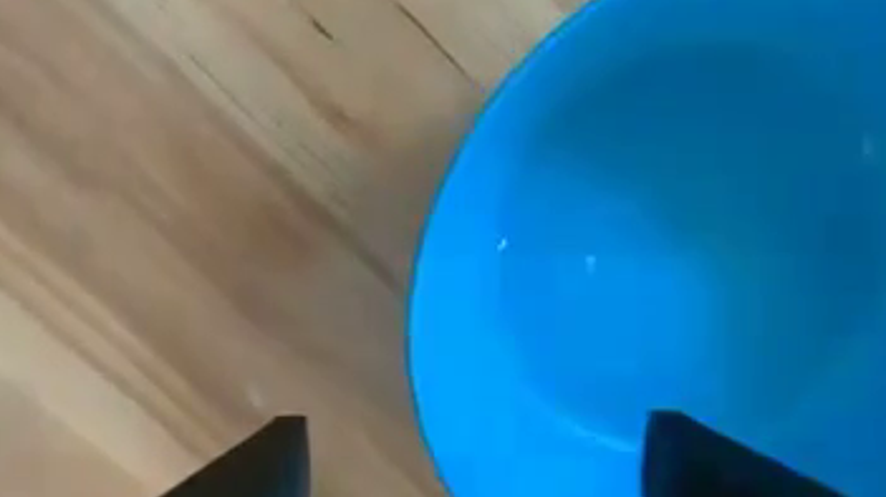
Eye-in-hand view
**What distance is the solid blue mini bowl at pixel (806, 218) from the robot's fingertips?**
0.101 m

